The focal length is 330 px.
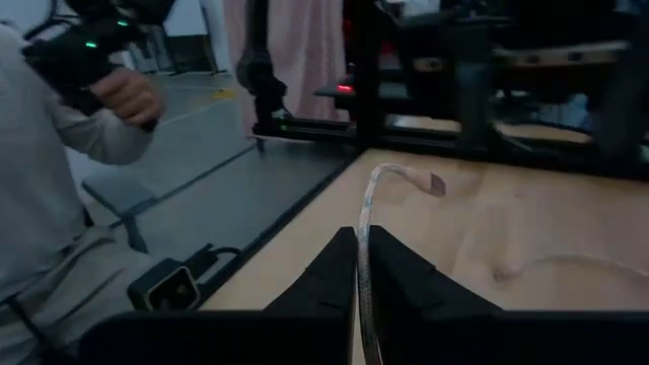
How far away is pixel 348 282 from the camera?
2.66 inches

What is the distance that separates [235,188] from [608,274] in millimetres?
2192

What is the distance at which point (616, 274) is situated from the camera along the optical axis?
29.9 centimetres

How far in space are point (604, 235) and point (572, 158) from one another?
0.506 feet

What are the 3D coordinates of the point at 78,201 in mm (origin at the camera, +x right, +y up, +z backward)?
(-604, -42, -788)

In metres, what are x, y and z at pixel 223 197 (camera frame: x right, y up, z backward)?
(-0.696, -0.090, -2.194)

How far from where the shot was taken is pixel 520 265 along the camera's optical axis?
0.321m

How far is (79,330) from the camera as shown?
648 mm

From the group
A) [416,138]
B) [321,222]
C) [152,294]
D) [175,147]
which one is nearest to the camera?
[152,294]

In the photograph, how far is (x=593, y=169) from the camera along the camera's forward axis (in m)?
0.449

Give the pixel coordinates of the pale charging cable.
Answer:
[367,219]

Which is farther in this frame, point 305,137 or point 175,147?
point 175,147

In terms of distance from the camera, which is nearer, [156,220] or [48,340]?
[48,340]

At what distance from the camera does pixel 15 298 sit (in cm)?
62.0

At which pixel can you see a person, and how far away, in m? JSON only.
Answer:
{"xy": [46, 203], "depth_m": 0.669}

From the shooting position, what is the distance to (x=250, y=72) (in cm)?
64.7

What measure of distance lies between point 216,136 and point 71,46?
3.115 metres

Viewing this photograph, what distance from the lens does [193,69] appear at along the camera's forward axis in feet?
18.389

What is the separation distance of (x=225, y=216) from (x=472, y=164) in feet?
5.562
